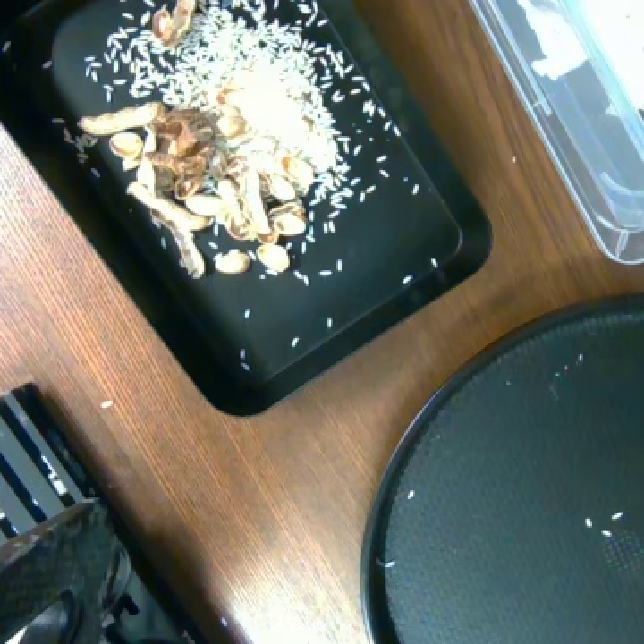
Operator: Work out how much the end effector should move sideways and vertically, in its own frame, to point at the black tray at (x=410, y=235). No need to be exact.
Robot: 5 millimetres right / 36 millimetres down
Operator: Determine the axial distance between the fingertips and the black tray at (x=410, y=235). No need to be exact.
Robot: approx. 274 millimetres
